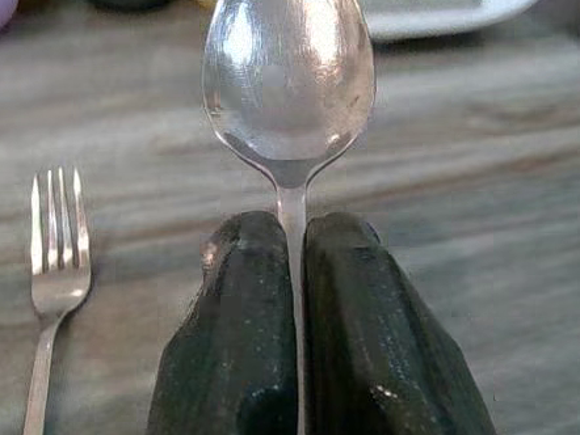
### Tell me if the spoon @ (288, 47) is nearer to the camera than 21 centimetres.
yes

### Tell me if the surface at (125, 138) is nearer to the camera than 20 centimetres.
no

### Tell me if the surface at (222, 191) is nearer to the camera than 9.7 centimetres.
no

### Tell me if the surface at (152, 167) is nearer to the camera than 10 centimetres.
no

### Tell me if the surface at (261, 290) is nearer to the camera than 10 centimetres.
yes

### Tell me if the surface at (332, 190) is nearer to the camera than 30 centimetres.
yes

